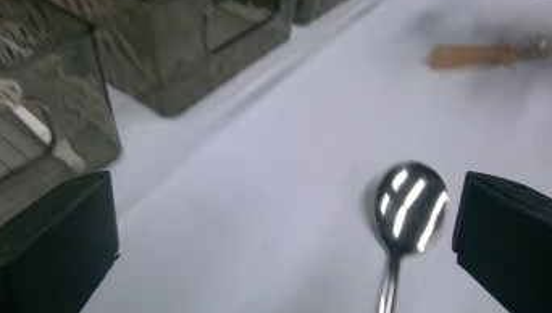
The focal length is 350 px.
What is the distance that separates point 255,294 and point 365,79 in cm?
19.5

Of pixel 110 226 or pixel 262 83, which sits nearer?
pixel 110 226

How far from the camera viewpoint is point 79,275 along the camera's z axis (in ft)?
0.218

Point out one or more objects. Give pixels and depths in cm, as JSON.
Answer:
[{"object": "spoon", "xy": [409, 200], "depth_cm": 18.9}]

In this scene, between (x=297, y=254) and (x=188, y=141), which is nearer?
(x=297, y=254)

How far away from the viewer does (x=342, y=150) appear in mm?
225

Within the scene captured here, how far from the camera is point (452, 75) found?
30.4 centimetres

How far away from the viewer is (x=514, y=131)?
0.261 metres

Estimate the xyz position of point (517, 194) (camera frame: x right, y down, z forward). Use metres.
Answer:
(0.051, 0.008, 0.077)

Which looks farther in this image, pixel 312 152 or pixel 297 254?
pixel 312 152

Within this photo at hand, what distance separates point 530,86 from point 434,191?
0.187 meters

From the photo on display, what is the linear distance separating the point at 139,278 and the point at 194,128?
10.1 cm

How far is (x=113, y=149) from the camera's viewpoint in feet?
0.621

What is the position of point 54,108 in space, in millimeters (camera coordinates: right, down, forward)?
(-96, -21, 144)

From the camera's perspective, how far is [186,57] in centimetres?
20.3

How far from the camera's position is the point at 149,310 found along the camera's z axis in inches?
5.62

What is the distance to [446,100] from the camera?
0.910ft

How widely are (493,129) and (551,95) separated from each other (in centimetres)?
8.5
